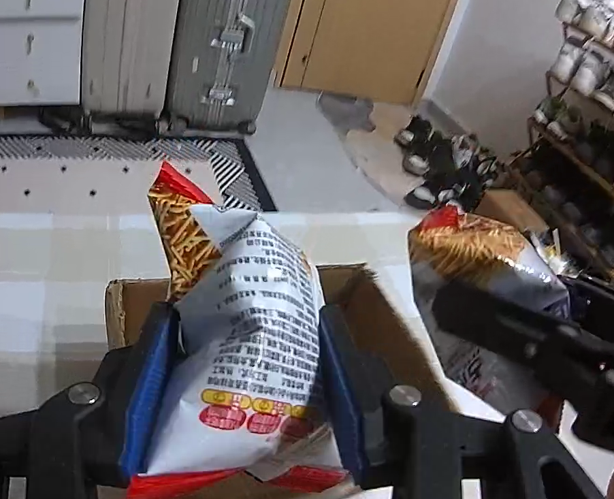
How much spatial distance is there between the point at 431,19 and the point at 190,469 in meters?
2.495

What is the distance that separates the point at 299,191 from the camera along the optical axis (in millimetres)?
1368

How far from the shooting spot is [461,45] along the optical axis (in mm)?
2153

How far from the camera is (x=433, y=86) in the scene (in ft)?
7.859

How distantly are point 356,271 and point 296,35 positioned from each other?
1.853 meters

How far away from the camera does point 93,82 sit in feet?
3.865

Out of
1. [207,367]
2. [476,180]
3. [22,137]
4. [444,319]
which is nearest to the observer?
[207,367]

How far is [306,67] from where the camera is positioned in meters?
1.993

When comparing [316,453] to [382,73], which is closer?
[316,453]

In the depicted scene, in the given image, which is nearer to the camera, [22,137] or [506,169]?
[22,137]

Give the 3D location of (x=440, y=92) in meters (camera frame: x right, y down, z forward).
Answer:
(0.848, -0.938, 2.370)

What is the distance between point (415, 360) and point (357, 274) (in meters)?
0.081

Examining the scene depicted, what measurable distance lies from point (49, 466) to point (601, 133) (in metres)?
1.848

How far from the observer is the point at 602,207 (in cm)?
137.2

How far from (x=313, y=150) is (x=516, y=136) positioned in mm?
1124

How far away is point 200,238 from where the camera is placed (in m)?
0.115

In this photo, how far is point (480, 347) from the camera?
131 millimetres

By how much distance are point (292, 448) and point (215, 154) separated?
1.369m

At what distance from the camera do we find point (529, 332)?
11.6cm

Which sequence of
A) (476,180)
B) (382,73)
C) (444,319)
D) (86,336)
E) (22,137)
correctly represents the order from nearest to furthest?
1. (444,319)
2. (86,336)
3. (22,137)
4. (476,180)
5. (382,73)

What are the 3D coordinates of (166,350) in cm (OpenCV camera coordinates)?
(-3.5, 2.6, 9.9)

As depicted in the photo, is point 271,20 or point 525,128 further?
point 525,128

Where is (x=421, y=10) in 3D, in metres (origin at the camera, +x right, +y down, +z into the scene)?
(0.681, -1.291, 1.990)
